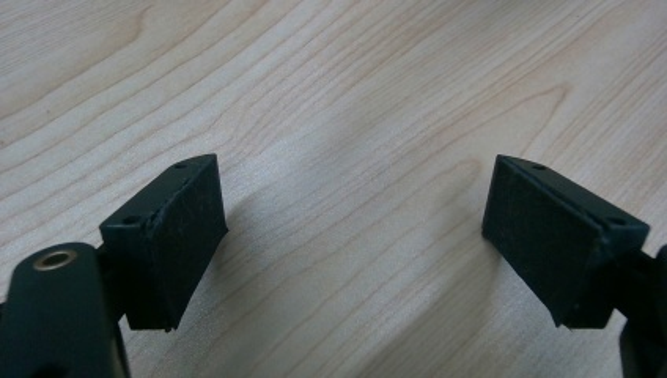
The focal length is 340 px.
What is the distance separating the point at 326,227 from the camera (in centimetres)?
10.0

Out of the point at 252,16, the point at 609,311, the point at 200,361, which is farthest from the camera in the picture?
the point at 252,16

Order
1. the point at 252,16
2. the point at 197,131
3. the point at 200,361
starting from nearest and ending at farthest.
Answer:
the point at 200,361 < the point at 197,131 < the point at 252,16

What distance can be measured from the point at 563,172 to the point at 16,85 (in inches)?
7.44

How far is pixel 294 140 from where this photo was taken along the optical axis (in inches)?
4.42

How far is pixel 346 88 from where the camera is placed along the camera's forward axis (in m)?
0.121

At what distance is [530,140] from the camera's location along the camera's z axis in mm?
113

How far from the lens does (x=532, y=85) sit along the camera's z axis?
0.402ft

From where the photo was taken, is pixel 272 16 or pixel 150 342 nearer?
pixel 150 342

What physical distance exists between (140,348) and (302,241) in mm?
50

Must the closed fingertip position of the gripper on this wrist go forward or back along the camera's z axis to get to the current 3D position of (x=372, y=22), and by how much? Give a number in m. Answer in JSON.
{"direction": "forward", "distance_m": 0.027}

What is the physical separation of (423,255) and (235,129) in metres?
0.072

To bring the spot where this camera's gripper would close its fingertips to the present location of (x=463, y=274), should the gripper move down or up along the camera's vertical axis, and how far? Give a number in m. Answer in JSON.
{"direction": "down", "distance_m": 0.029}

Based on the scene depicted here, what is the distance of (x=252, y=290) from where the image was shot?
3.66 inches

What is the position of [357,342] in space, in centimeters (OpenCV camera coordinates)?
(0.6, 4.0, 8.8)

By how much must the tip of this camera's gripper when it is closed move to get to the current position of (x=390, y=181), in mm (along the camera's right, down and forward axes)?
(13, 2, -1)

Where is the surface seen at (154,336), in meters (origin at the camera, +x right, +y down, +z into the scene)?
(-0.047, 0.038, 0.088)

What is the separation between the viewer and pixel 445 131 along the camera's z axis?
0.114 m

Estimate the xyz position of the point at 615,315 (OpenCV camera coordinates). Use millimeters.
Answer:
(73, 33, 88)

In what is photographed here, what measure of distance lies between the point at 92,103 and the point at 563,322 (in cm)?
15.0

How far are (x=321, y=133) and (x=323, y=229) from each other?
0.108 ft

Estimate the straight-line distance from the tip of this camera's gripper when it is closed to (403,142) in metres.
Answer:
0.022

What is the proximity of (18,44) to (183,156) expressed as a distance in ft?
0.281

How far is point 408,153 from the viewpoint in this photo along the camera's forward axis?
0.363ft

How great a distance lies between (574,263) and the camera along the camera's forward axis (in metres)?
0.064

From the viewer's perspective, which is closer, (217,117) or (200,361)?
(200,361)

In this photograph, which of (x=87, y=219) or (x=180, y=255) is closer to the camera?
(x=180, y=255)
